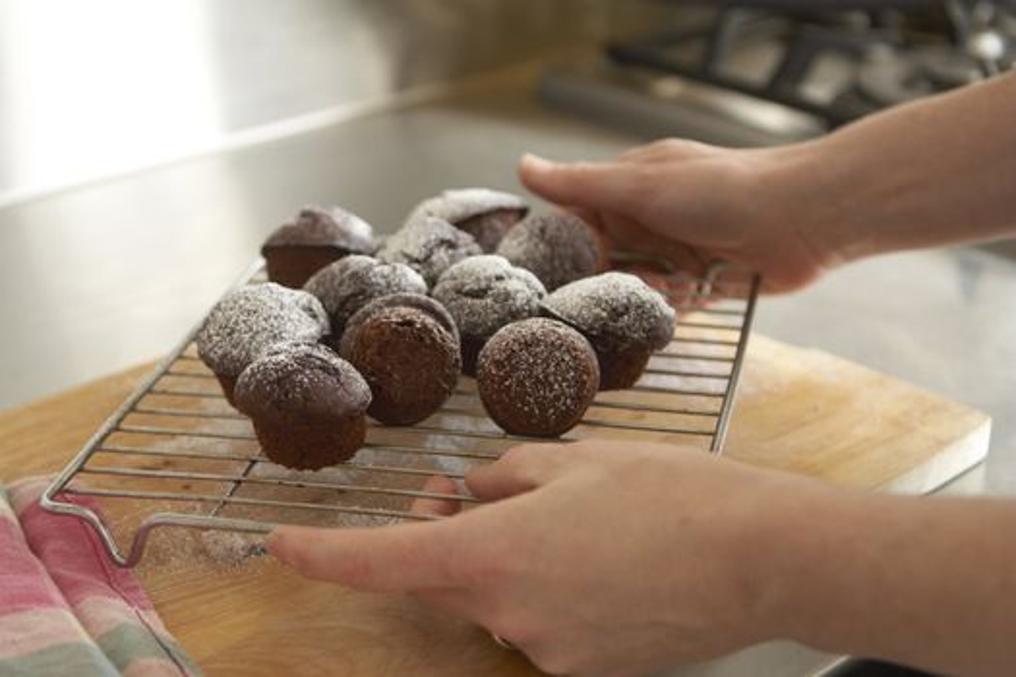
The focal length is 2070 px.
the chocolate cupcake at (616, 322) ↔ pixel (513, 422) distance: 6.4 centimeters
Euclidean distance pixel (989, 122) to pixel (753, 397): 15.8 centimeters
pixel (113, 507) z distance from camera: 82.2 centimeters
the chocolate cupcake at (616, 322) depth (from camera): 85.0 centimeters
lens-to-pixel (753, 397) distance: 91.3 centimeters
